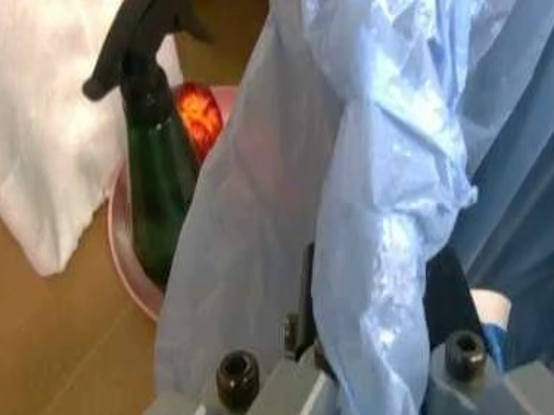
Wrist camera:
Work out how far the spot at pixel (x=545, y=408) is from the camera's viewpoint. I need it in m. 0.072 meters
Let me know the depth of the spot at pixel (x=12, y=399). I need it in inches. 16.9 inches
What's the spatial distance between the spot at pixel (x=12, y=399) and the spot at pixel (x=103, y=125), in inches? 7.6 inches
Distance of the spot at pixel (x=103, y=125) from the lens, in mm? 458 millimeters
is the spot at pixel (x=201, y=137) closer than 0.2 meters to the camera no
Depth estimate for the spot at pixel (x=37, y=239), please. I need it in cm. 42.9 centimeters
